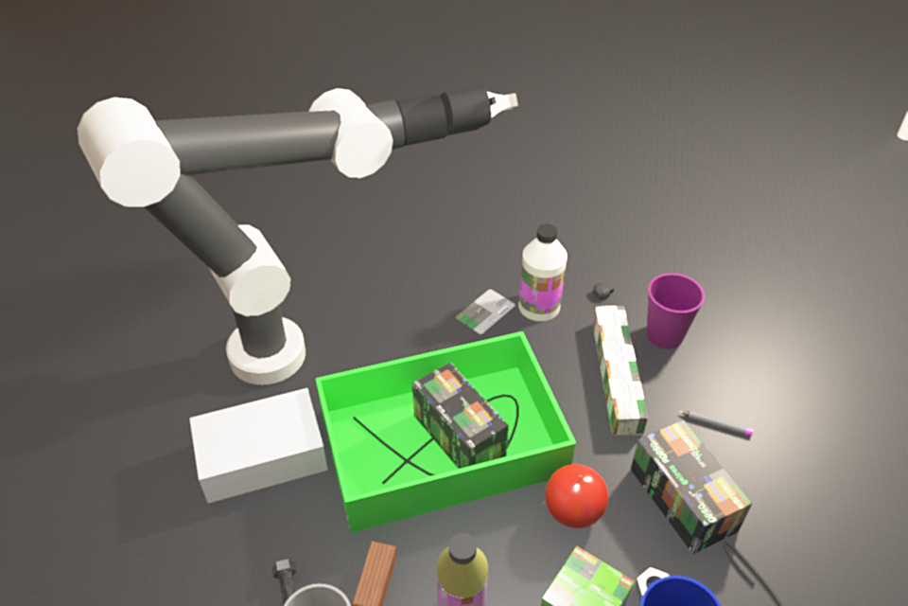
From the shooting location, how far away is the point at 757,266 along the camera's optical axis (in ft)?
4.677

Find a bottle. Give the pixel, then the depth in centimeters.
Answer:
(462, 573), 90.7 centimeters

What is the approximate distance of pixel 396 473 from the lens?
3.737ft

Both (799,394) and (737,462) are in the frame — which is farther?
(799,394)

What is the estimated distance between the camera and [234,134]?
3.314 feet

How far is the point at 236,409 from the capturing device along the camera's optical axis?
3.758ft

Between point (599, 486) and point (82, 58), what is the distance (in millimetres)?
1523

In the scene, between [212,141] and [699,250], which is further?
[699,250]

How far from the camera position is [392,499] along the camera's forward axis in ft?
3.459

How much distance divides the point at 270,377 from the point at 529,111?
0.833 m

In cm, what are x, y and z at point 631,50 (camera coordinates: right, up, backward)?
(40.1, 57.0, -191.9)

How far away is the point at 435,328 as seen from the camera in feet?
4.355

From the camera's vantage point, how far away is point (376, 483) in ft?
3.703

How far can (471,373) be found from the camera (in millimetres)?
1245

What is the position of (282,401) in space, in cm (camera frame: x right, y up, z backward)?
(-23.4, -13.3, -115.6)

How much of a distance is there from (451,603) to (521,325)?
0.503 metres

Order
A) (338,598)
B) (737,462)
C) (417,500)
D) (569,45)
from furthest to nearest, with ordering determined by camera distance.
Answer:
1. (569,45)
2. (737,462)
3. (417,500)
4. (338,598)

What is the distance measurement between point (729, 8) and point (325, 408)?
151.9 cm
